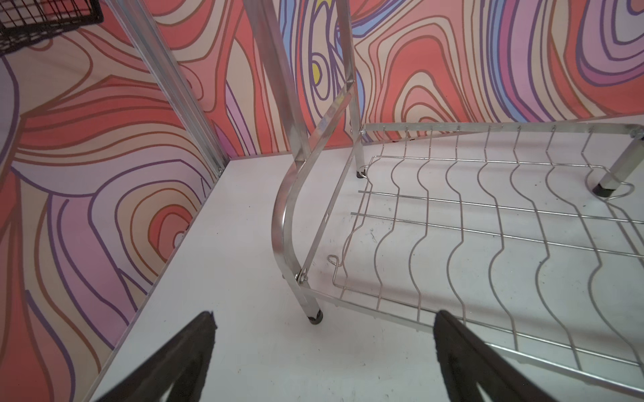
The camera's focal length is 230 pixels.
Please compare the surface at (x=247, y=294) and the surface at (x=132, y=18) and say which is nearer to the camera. Comparing how far the surface at (x=247, y=294) and the surface at (x=132, y=18) are from the camera, the nearer is the surface at (x=247, y=294).
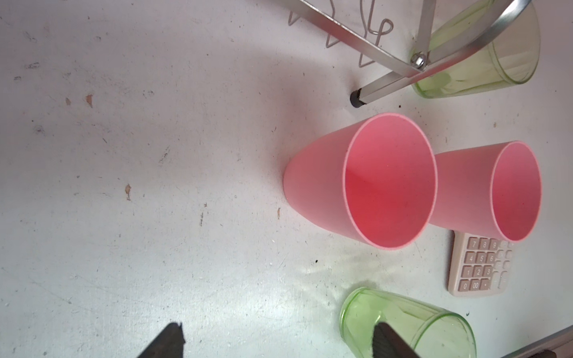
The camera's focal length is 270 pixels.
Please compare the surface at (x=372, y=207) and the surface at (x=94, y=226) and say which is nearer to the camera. Comparing how far the surface at (x=372, y=207) and the surface at (x=94, y=226) are from the camera, the nearer is the surface at (x=94, y=226).
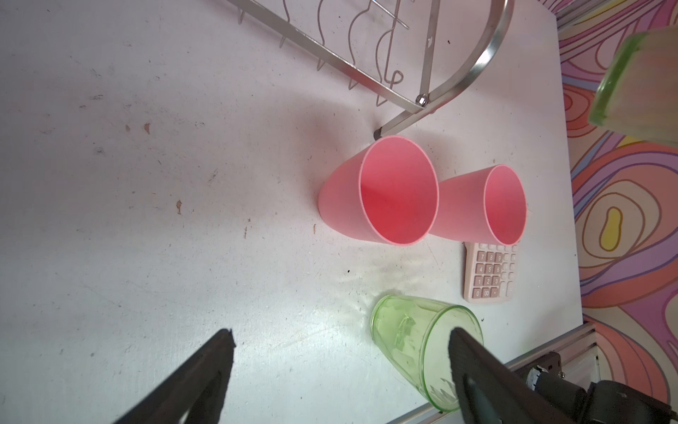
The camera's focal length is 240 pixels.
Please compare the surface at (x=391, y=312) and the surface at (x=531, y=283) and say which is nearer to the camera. Comparing how far the surface at (x=391, y=312) and the surface at (x=531, y=283) are from the camera, the nearer is the surface at (x=391, y=312).
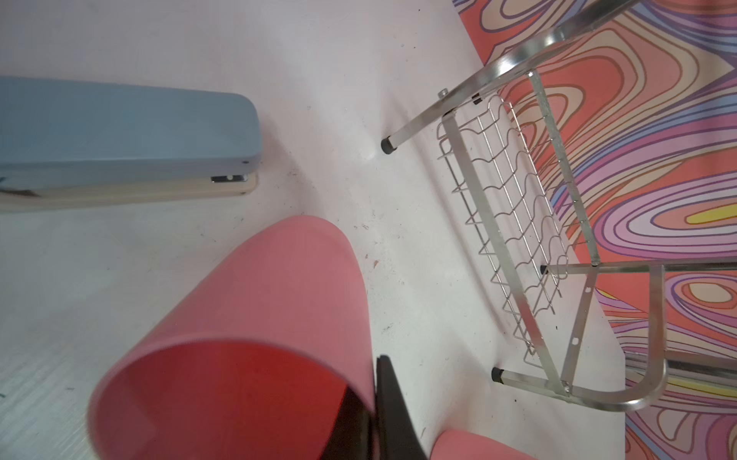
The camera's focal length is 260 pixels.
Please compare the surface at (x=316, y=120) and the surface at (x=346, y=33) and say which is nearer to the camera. Comparing how far the surface at (x=316, y=120) and the surface at (x=346, y=33) are from the camera, the nearer is the surface at (x=316, y=120).
